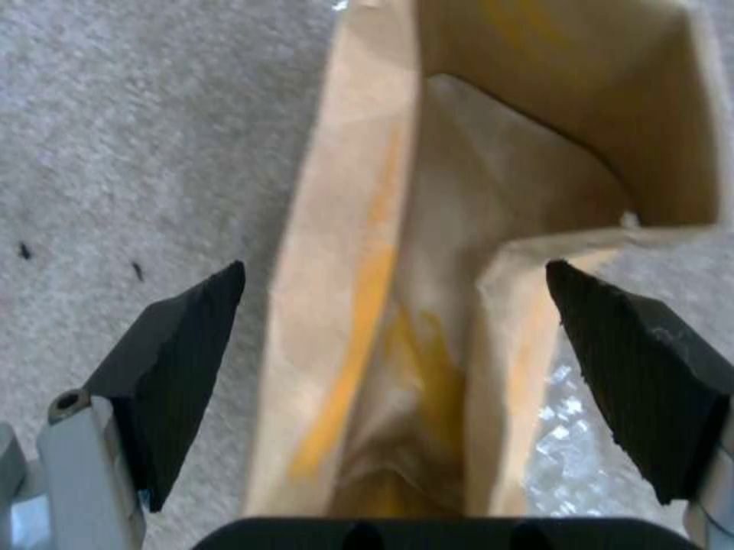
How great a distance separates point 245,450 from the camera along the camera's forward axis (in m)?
0.177

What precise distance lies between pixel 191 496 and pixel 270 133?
0.135 meters

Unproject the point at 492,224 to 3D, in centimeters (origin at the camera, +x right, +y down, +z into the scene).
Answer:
(5.5, -1.7, 16.3)

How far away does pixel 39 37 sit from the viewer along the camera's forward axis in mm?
151

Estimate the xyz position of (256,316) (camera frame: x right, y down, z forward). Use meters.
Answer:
(-0.050, 0.014, 0.167)

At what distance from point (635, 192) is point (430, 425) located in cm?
11.4

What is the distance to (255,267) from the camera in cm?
16.4

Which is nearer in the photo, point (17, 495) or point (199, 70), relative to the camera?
point (17, 495)

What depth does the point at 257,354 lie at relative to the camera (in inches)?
6.70

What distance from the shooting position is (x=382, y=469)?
176mm

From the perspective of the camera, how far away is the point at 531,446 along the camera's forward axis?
0.171 metres

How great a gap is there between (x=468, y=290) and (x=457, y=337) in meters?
0.016

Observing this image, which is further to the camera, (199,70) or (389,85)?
(199,70)

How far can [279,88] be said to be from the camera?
15.4 cm

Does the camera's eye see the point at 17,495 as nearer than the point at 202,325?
Yes

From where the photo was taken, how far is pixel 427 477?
176 millimetres

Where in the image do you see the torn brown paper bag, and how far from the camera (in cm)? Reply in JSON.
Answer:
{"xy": [427, 307], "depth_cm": 16.7}

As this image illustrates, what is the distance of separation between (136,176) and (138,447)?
11.8 cm
